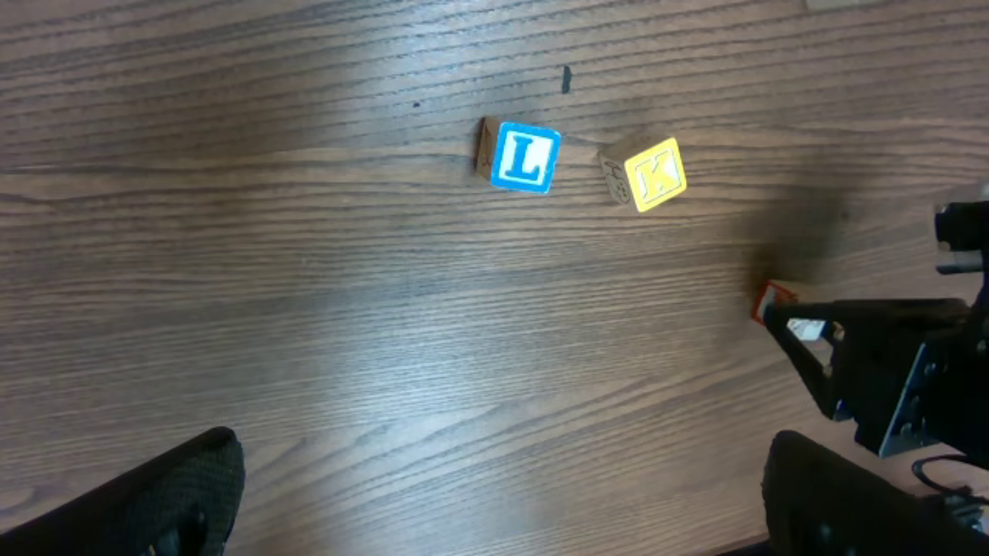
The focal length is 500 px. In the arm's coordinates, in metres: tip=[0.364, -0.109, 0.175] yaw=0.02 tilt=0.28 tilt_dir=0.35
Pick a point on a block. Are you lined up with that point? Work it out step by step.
Block: at (519, 147)
Spot straight below the gripper: (403, 220)
Error right in the picture ≈ 0.053 m
Error up in the picture ≈ 0.039 m
Picture right, in the arm's axes = (cos(yaw), sin(yaw)) = (cos(0.02), sin(0.02)) = (1.000, 0.020)
Picture up, in the arm's axes = (-sin(yaw), cos(yaw)) = (-0.020, 1.000)
Move = error right · picture right + error up · picture up = 0.053 · (1.000, 0.020) + 0.039 · (-0.020, 1.000) = (0.052, 0.040) m
Goal = tip + move = (0.364, -0.109) + (0.052, 0.040) = (0.416, -0.069) m
Distance to move = √(0.052² + 0.040²) = 0.066 m
Lined up (within 0.02 m)? 0.066 ≥ 0.02, so no
